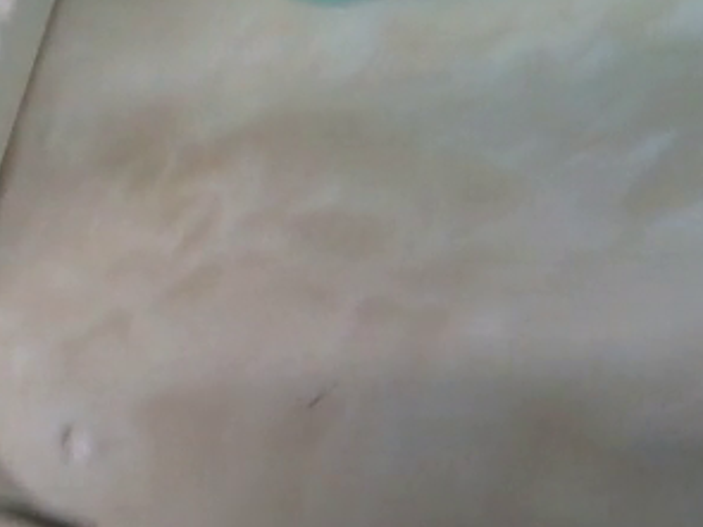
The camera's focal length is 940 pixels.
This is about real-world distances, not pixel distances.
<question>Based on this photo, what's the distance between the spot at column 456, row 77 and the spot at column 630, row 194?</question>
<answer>0.049 meters</answer>
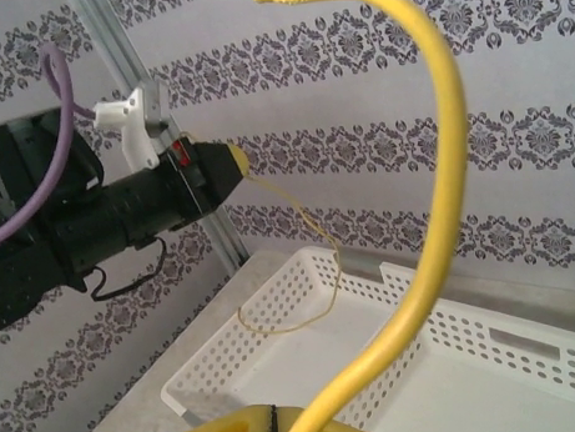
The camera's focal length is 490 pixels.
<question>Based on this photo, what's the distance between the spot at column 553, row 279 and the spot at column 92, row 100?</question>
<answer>0.690 meters</answer>
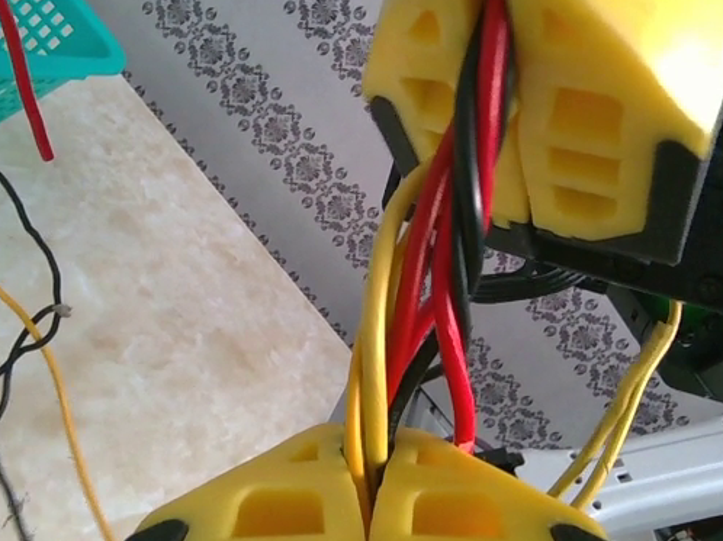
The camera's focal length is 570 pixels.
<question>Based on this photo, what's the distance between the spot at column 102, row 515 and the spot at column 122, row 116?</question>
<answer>0.394 meters</answer>
